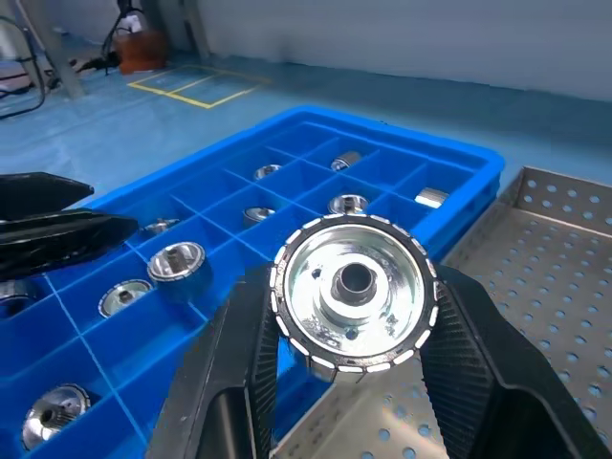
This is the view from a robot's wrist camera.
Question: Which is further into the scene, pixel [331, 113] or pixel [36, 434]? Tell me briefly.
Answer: pixel [331, 113]

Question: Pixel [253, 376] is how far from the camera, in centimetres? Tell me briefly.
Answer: Looks like 6.2 centimeters.

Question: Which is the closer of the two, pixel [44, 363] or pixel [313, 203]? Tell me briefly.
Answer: It looks like pixel [44, 363] is nearer.

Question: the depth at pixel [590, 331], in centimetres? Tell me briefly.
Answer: About 23.6 centimeters from the camera.

